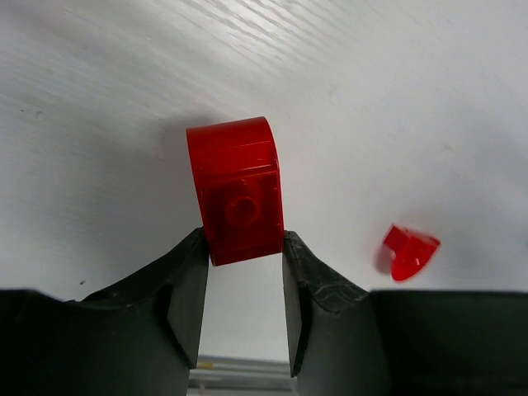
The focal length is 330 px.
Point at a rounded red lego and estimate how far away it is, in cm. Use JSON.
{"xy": [233, 154], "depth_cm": 11.8}
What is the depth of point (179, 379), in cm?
9.1
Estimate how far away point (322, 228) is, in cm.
22.0
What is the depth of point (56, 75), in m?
0.138
